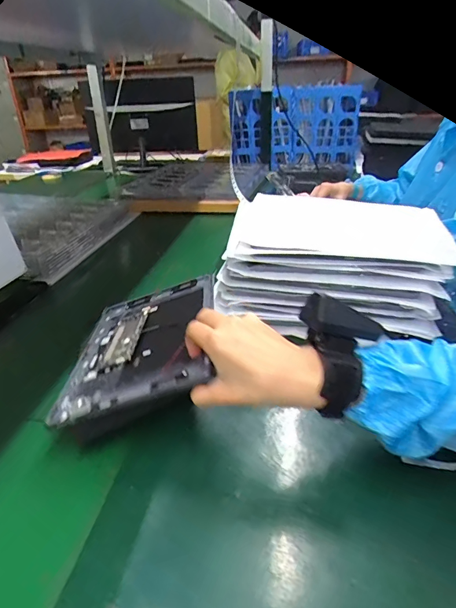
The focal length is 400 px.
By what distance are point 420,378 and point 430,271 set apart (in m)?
0.23

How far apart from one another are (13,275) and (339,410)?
487 mm

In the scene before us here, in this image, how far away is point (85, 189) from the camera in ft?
5.75

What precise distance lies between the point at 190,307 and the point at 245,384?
0.633ft

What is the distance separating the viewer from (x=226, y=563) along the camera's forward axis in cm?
29.5

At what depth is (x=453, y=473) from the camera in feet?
1.18

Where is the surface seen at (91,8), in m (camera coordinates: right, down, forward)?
(-0.496, -1.075, 1.449)

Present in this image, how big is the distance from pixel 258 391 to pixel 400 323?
30.2 cm

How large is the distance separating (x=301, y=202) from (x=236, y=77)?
178.8cm

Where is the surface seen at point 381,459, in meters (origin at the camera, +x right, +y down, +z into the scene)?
(0.145, 0.147, 0.376)

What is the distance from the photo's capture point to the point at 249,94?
1.42 meters

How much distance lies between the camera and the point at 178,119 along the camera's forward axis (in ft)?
5.47

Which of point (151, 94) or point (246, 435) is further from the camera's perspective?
point (151, 94)

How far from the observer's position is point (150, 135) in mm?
1740

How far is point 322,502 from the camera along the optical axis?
345mm

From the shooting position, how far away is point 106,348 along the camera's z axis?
0.48 meters

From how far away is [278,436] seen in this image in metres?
0.40

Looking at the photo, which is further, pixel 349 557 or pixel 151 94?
pixel 151 94

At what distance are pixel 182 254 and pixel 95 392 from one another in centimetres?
91.6

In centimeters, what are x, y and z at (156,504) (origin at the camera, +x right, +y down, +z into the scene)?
(-6.1, 17.0, 33.8)

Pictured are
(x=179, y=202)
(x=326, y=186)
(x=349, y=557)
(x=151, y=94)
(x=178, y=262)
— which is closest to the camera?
(x=349, y=557)

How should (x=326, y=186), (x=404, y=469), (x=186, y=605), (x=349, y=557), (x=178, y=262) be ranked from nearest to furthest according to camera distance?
(x=186, y=605) → (x=349, y=557) → (x=404, y=469) → (x=326, y=186) → (x=178, y=262)

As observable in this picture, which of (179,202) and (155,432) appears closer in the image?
(155,432)
